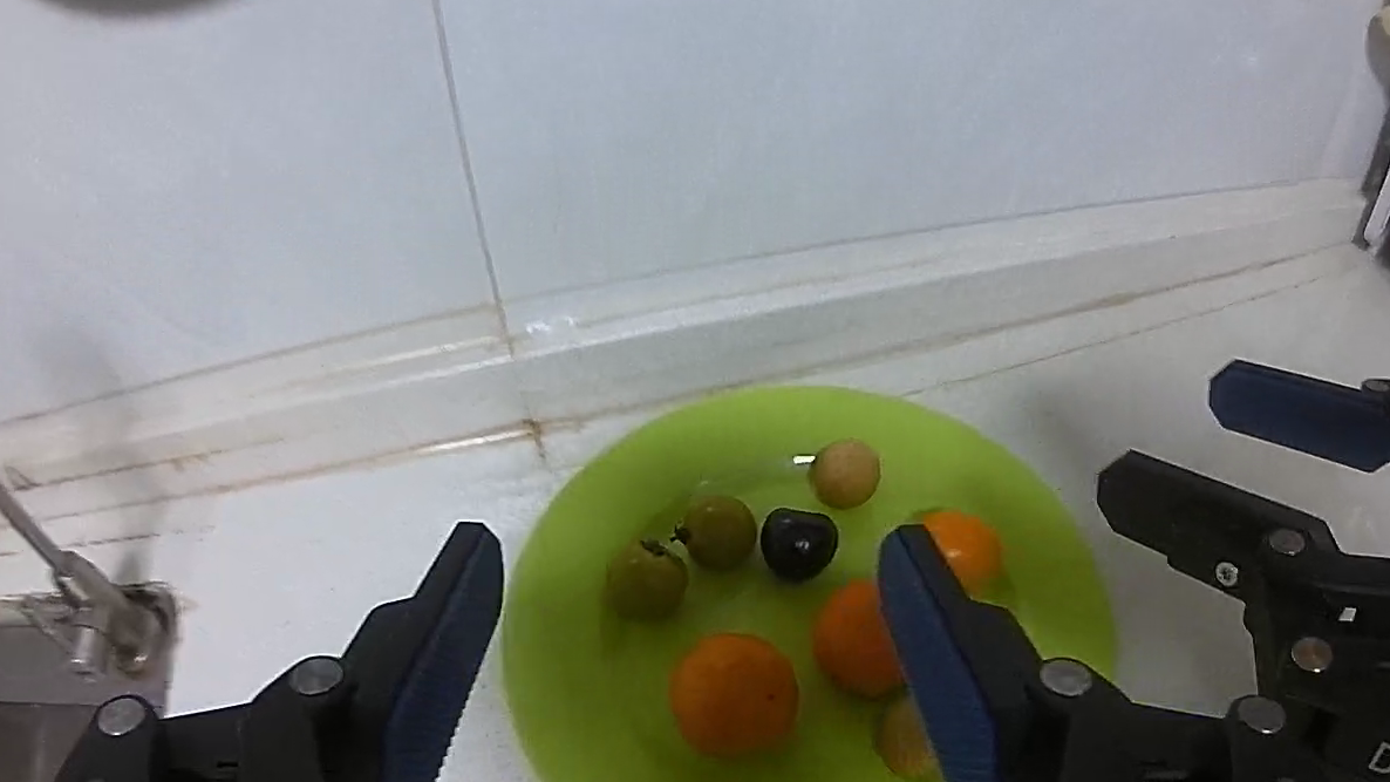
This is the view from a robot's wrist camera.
**Give me the width of the dark fruit at 799,542, please. A rough figure will do.**
3 cm

**Which is the more distant of the dark fruit at 799,542 and the orange at 734,691?**
The dark fruit

